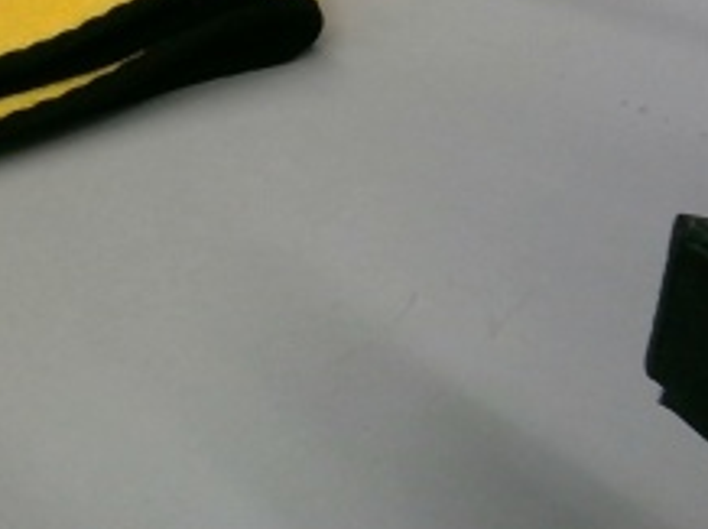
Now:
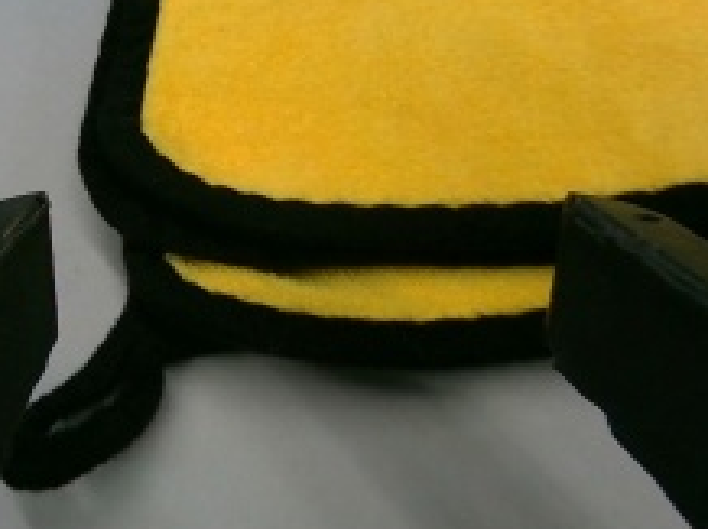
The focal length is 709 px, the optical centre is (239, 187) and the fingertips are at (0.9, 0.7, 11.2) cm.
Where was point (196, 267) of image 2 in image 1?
out of view
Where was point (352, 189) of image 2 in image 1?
out of view
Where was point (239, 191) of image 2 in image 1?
out of view
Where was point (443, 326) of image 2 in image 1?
out of view
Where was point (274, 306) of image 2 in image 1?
out of view
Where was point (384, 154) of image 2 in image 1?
out of view
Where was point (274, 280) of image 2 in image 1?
out of view
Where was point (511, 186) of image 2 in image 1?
[6, 45]
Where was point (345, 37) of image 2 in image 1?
out of view
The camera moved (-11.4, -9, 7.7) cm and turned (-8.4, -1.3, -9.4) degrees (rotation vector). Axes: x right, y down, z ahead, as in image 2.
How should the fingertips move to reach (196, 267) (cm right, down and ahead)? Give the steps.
Same point in image 1: out of view, so can't triangulate
Depth by eye ≈ 14.8 cm
Right of the camera = (x − centre x) × depth / focal length = (196 − 239) × 14.8 / 709 = -0.9 cm
Down from the camera = (y − centre y) × depth / focal length = (267 − 187) × 14.8 / 709 = 1.7 cm
From the fingertips = (right, down, depth) − fingertips = (-0.9, 1.7, 14.8) − (0.9, 0.7, 11.2) = (-1.8, 1.0, 3.6) cm
Would the fingertips close on that exact spot? no
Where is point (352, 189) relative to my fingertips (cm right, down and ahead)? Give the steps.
Same point in image 1: out of view, so can't triangulate
Depth by eye ≈ 14.8 cm
Right of the camera = (x − centre x) × depth / focal length = (352 − 239) × 14.8 / 709 = 2.4 cm
Down from the camera = (y − centre y) × depth / focal length = (189 − 187) × 14.8 / 709 = 0.0 cm
From the fingertips = (right, down, depth) − fingertips = (2.4, 0.0, 14.8) − (0.9, 0.7, 11.2) = (1.5, -0.7, 3.6) cm
Would the fingertips close on that exact spot? no
